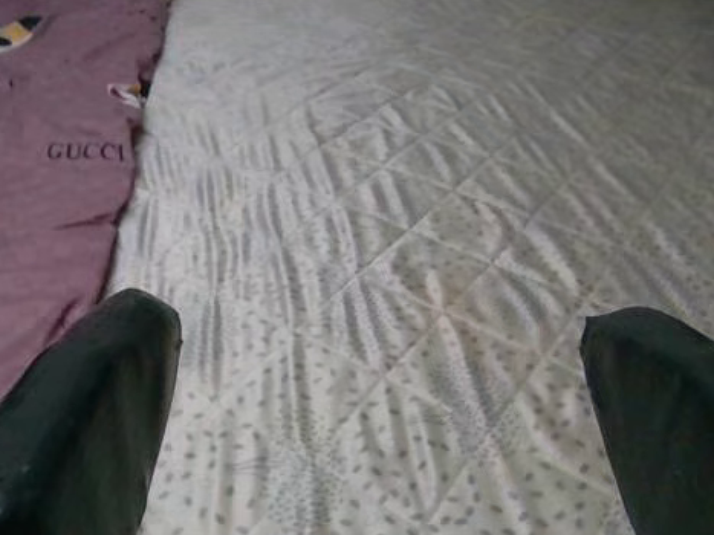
Distance from the surface at [430, 518] to the surface at [233, 332]? Answer in a sentence. The distance of the surface at [233, 332] from the surface at [430, 518] is about 23.1 cm.
Length of the straight line joining the surface at [147, 84] and the surface at [529, 294]? Answer in a sentence. The segment joining the surface at [147, 84] and the surface at [529, 294] has a length of 63.6 cm.
Which is closest to the camera between the surface at [147, 84] and the surface at [170, 494]? Answer in a sentence. When the surface at [147, 84] and the surface at [170, 494] are compared by distance to the camera, the closer is the surface at [170, 494].
quick check: the surface at [529, 294] or the surface at [35, 5] closer to cam? Answer in a sentence. Of the surface at [529, 294] and the surface at [35, 5], the camera is closer to the surface at [529, 294].
